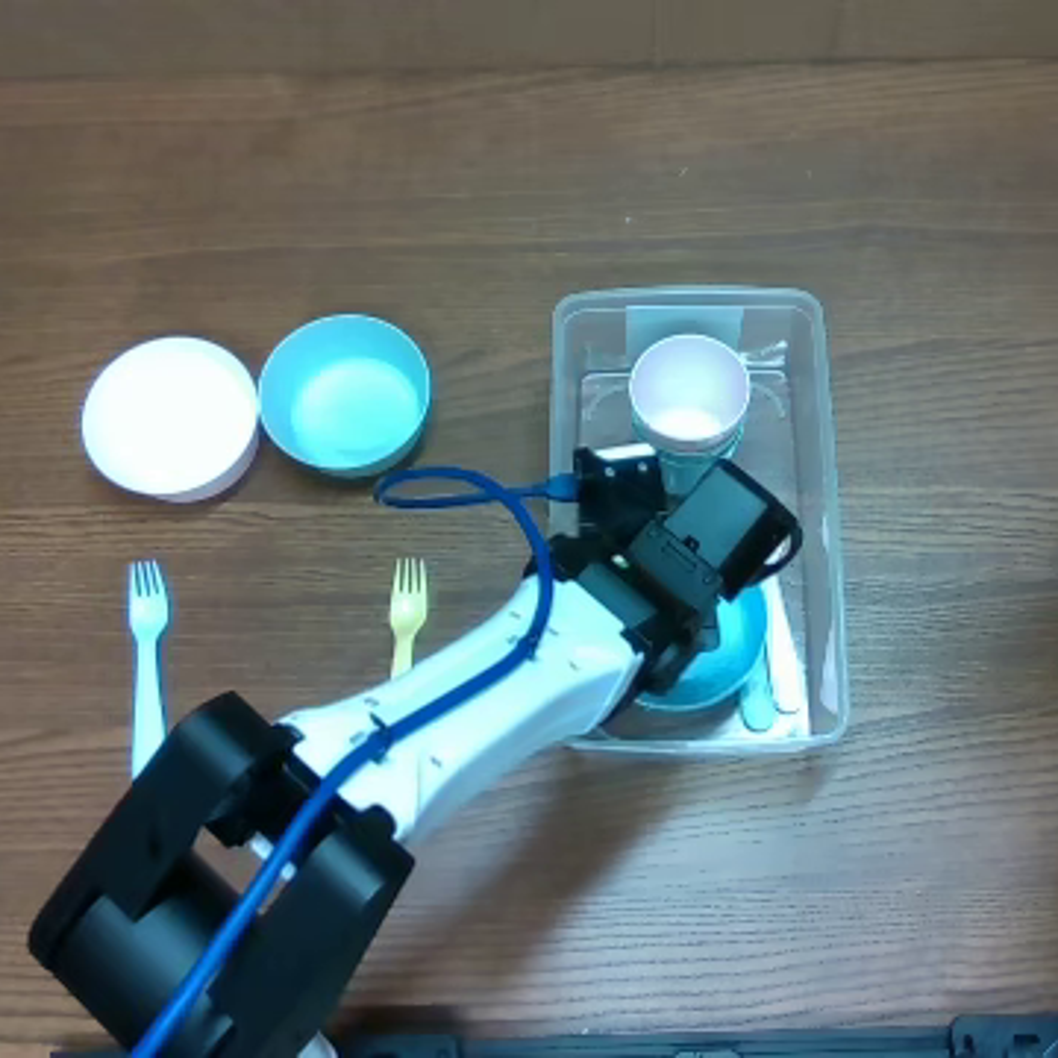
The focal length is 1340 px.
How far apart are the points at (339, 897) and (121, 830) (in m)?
0.08
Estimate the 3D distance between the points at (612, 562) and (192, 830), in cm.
24.1
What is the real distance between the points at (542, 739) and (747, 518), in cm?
16.9
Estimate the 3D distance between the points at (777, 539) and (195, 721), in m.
0.34
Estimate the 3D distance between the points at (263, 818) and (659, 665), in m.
0.20
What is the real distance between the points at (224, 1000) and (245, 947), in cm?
1.9
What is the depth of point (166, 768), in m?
0.45
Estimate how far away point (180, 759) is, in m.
0.45
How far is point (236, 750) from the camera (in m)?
0.45
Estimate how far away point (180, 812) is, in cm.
44.5
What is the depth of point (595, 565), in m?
0.62
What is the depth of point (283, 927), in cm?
43.4
